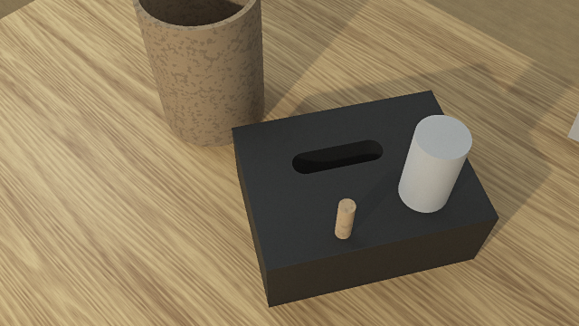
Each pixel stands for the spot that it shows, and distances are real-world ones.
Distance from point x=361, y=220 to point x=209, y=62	121 mm
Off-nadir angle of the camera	35 degrees
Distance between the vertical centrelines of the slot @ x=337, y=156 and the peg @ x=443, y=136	50 mm
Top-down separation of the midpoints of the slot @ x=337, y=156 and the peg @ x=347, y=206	47 mm
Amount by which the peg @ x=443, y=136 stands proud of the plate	47 mm
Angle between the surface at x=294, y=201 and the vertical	90 degrees
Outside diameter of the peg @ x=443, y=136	27 mm
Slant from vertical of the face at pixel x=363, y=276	0 degrees
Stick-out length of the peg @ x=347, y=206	26 mm
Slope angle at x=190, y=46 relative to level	90 degrees
